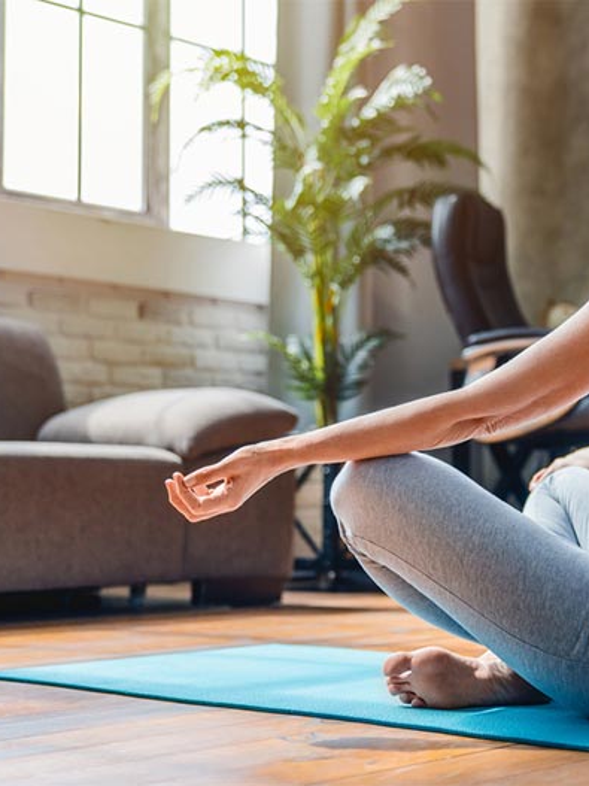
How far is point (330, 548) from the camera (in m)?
4.316
